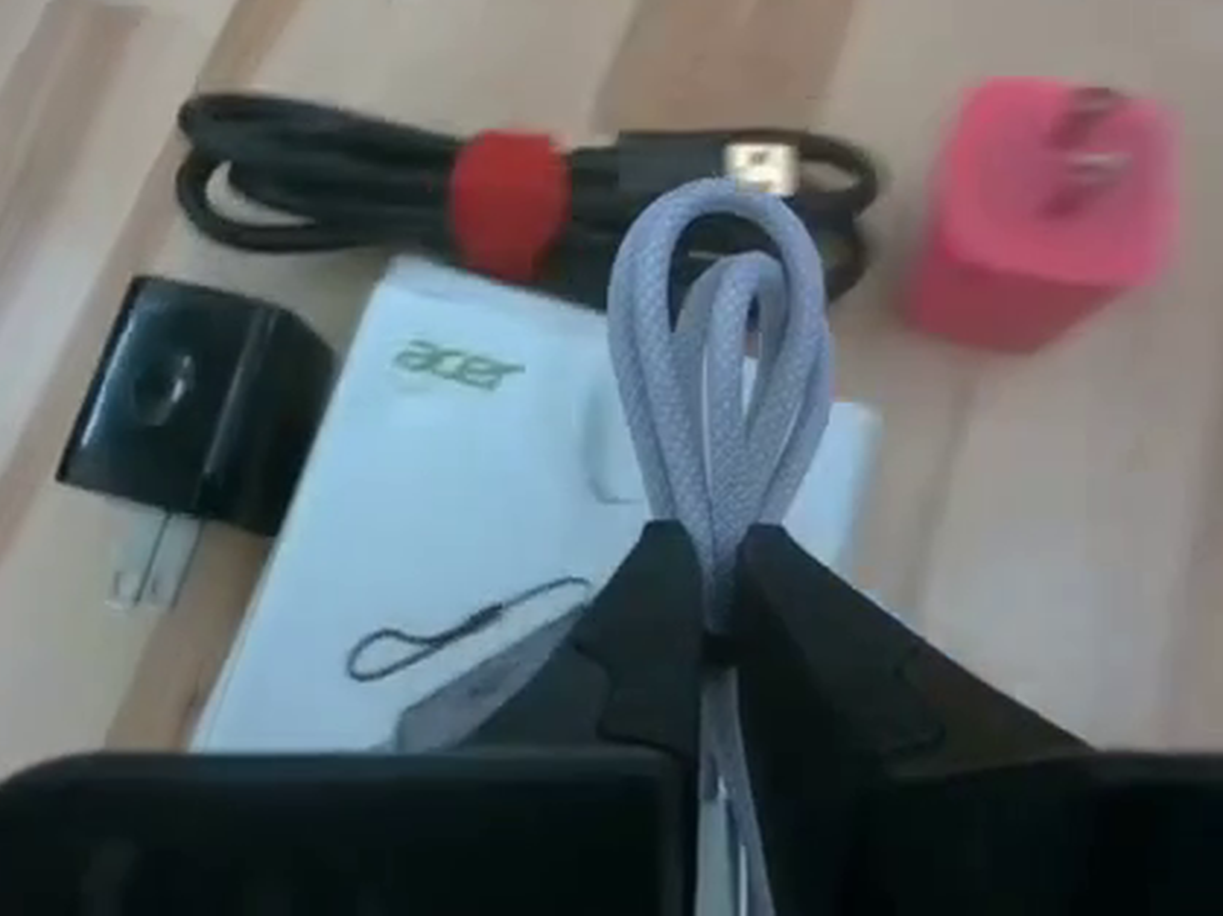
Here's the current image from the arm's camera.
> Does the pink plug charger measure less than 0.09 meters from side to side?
yes
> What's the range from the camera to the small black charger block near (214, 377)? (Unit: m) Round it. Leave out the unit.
0.16
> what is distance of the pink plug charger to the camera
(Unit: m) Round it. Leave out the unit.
0.15
